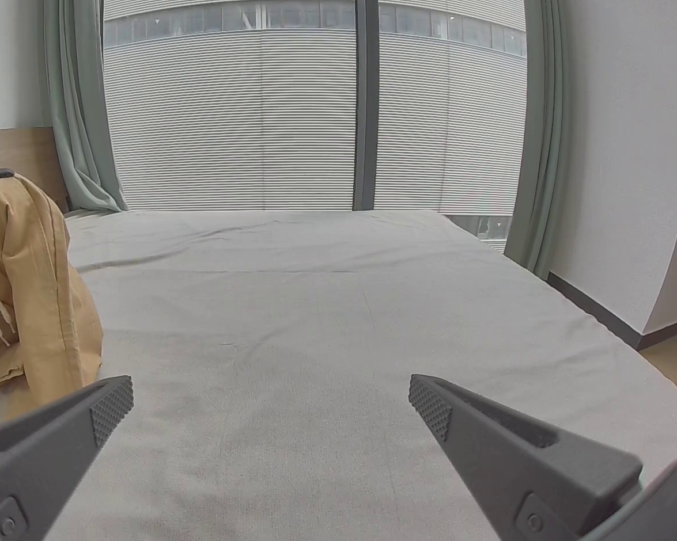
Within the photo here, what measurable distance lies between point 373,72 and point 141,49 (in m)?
1.17

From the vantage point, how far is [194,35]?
41.58 inches

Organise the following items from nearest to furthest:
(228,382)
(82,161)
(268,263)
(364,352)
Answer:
1. (228,382)
2. (364,352)
3. (268,263)
4. (82,161)

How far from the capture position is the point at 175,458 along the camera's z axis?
307 mm

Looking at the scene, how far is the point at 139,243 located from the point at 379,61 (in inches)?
52.36

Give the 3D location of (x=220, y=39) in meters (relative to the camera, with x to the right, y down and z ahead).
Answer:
(-0.526, -1.114, 1.102)

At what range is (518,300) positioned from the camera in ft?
2.42

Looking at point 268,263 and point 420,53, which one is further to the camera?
point 420,53

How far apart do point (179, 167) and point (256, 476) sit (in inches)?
56.24

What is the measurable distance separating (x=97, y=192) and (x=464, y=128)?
193.3 cm

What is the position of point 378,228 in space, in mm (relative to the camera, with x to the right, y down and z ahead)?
(163, -168, 1219)

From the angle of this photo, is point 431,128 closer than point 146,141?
No

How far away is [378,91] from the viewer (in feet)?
4.23

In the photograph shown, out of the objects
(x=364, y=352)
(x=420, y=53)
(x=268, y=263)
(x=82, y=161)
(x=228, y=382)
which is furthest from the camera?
(x=420, y=53)

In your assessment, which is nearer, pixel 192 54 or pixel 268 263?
pixel 268 263

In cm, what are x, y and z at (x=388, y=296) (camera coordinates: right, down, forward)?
(11.8, 6.1, 72.6)

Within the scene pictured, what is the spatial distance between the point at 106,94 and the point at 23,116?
1.469 ft

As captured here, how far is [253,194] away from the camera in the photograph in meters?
1.45

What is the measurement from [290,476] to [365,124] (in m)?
1.41

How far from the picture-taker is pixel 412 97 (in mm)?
1348

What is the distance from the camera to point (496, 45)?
1308 mm

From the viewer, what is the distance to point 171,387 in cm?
40.7

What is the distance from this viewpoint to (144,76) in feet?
3.49
